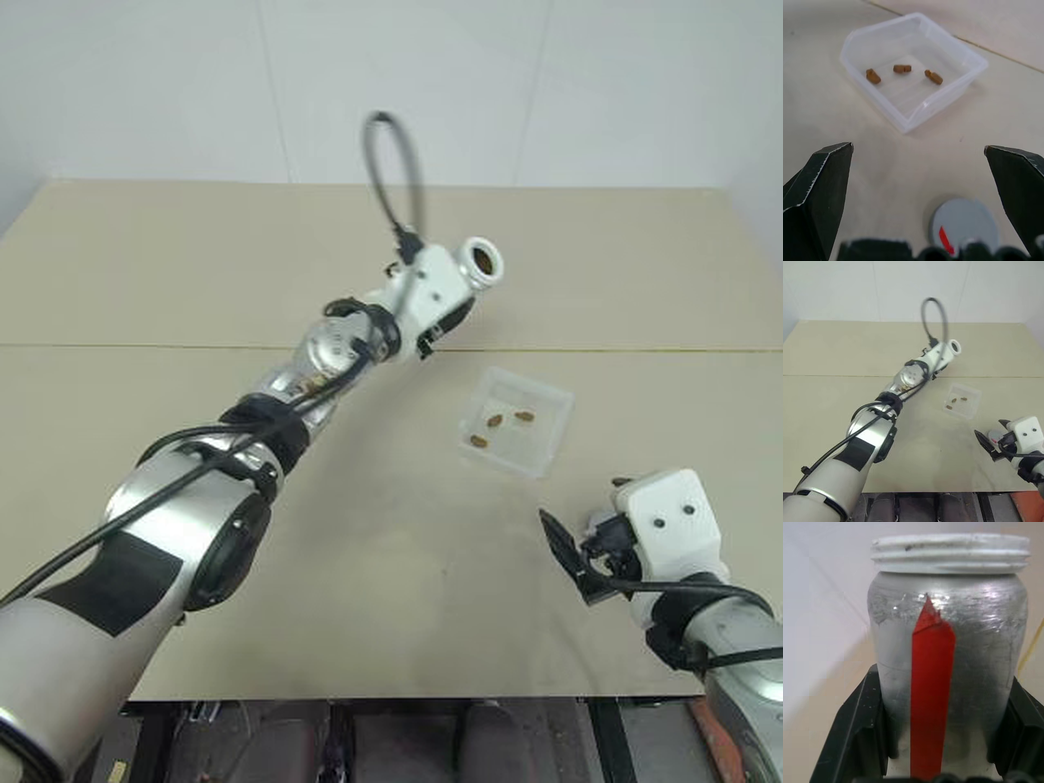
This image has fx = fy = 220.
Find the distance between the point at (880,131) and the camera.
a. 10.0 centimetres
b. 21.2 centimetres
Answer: b.
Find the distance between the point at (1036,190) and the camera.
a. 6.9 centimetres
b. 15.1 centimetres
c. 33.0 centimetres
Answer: a.
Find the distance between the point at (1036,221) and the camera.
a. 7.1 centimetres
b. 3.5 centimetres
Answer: a.
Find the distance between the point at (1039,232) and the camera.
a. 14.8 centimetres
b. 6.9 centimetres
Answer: b.
